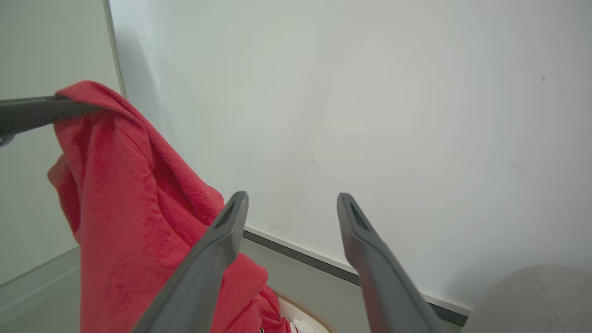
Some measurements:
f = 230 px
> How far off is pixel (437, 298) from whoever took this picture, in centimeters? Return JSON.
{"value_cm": 57.5}
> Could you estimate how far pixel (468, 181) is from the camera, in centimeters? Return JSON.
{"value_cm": 45.8}
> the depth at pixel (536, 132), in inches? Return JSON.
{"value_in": 14.8}
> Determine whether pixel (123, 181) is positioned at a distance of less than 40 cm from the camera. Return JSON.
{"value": true}
